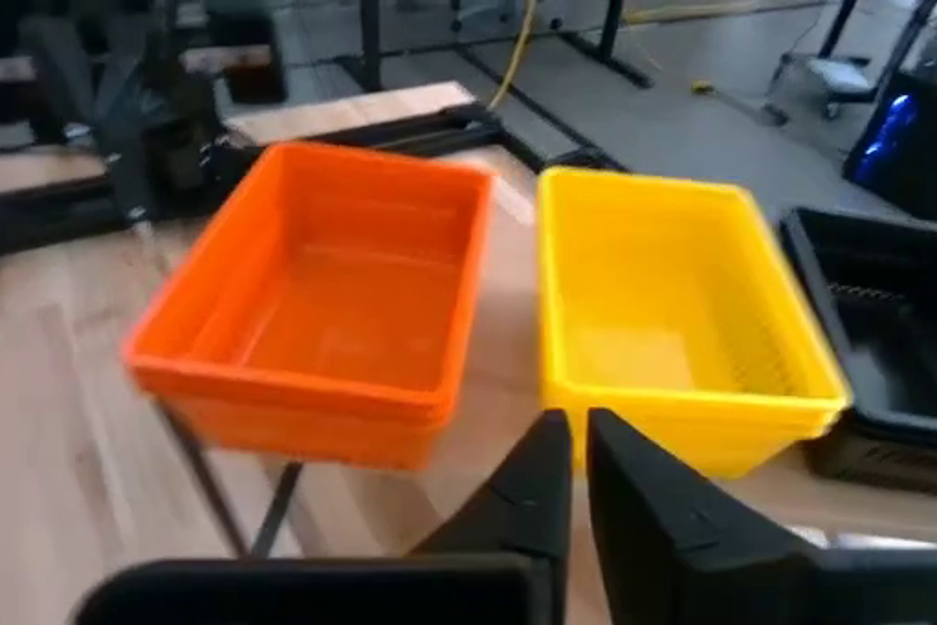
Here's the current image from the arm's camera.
Q1. Could a parallel gripper set to 90 mm close around the orange basket located at 297,341?
(a) Yes
(b) No
A1. (b) No

Q2. Can you tell how far the orange basket located at 297,341 is from the camera?
(a) 144 mm
(b) 206 mm
(c) 295 mm
A2. (c) 295 mm

Q3. How much distance separates the camera from the yellow basket located at 684,345?
(a) 337 mm
(b) 1604 mm
(c) 735 mm
(d) 3501 mm
A3. (a) 337 mm

